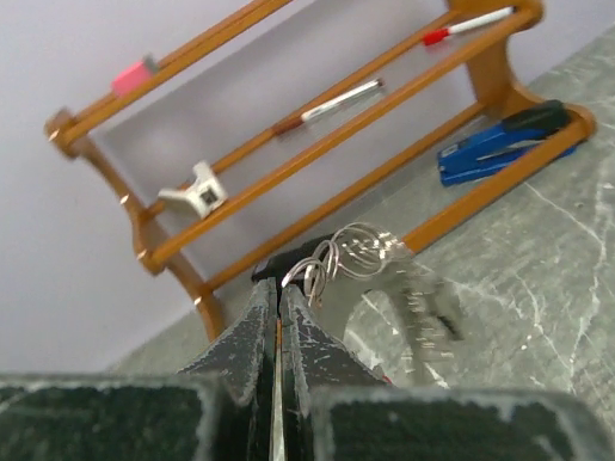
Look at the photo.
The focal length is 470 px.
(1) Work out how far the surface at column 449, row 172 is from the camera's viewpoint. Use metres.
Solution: 0.589 metres.
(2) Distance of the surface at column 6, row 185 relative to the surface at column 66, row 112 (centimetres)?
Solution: 12.3 centimetres.
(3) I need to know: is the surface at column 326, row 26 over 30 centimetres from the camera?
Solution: Yes.
